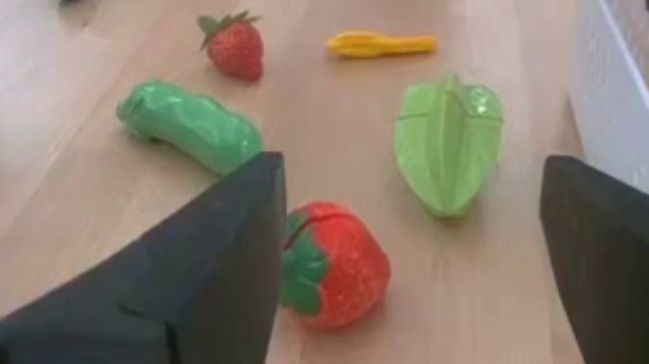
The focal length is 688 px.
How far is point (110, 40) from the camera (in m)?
0.432
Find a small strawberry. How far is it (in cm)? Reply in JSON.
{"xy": [233, 45], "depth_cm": 38.7}
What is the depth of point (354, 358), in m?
0.255
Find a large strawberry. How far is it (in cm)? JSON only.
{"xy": [332, 264], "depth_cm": 24.5}
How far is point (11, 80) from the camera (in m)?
0.397
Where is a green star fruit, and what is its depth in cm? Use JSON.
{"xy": [452, 141], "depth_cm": 30.4}
